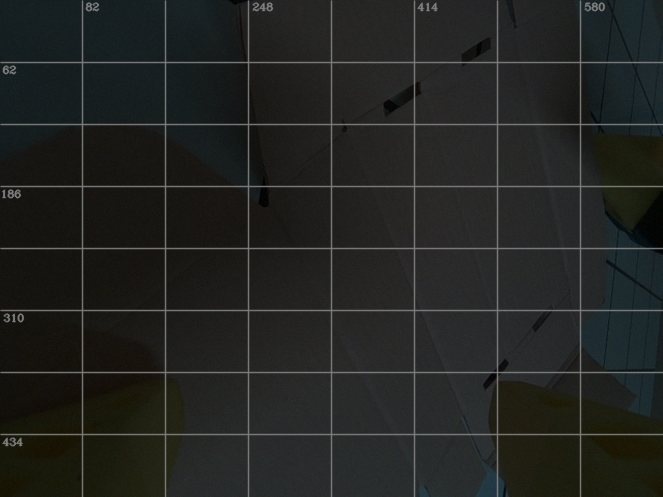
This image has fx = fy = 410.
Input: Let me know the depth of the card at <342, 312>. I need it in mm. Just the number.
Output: 137
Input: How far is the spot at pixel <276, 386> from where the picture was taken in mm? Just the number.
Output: 119
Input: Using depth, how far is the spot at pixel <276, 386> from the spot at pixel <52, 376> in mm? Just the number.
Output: 57
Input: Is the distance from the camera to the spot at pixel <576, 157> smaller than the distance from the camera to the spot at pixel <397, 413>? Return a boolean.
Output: False
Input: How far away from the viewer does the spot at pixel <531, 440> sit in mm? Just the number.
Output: 76
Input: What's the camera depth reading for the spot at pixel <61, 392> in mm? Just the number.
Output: 82
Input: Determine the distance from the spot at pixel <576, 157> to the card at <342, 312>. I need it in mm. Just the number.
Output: 183
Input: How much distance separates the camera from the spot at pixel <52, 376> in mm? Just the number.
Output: 80
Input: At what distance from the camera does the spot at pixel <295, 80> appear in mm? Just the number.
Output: 120
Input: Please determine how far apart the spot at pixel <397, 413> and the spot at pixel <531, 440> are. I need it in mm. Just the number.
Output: 90
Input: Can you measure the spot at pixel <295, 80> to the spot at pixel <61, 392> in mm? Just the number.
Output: 98
